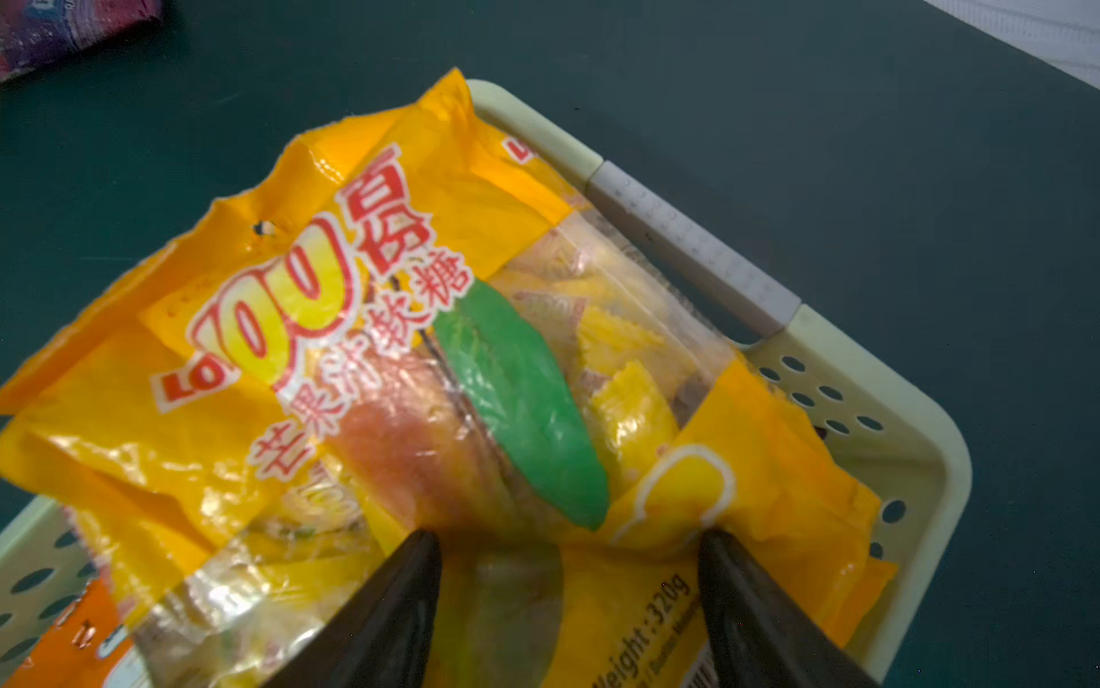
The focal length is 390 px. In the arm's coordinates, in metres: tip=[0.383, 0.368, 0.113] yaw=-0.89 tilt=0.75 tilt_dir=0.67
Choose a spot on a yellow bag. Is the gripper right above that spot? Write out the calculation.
Yellow bag: pixel (399, 352)
Where the gripper would land: (564, 556)
Error right in the image ≈ -0.034 m
Error up in the image ≈ 0.041 m
Image right, in the arm's axes = (cos(yaw), sin(yaw)) = (cos(-0.89), sin(-0.89)) = (0.629, -0.777)
Image up, in the arm's axes = (-sin(yaw), cos(yaw)) = (0.777, 0.629)
Move = error right × image right + error up × image up = -0.034 × (0.629, -0.777) + 0.041 × (0.777, 0.629) = (0.010, 0.052) m
New position = tip + move = (0.383, 0.368) + (0.010, 0.052) = (0.393, 0.420) m
Length of the move = √(0.010² + 0.052²) = 0.053 m
Lined up (within 0.02 m)? 0.053 ≥ 0.02, so no
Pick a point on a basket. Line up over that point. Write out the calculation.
Basket: pixel (895, 442)
Where the gripper would land: (564, 556)
Error right in the image ≈ 0.107 m
Error up in the image ≈ 0.026 m
Image right, in the arm's axes = (cos(yaw), sin(yaw)) = (cos(-0.89), sin(-0.89)) = (0.629, -0.777)
Image up, in the arm's axes = (-sin(yaw), cos(yaw)) = (0.777, 0.629)
Move = error right × image right + error up × image up = 0.107 × (0.629, -0.777) + 0.026 × (0.777, 0.629) = (0.088, -0.067) m
New position = tip + move = (0.383, 0.368) + (0.088, -0.067) = (0.471, 0.301) m
Length of the move = √(0.088² + (-0.067)²) = 0.111 m
Lined up already (within 0.02 m)? 0.111 ≥ 0.02, so no
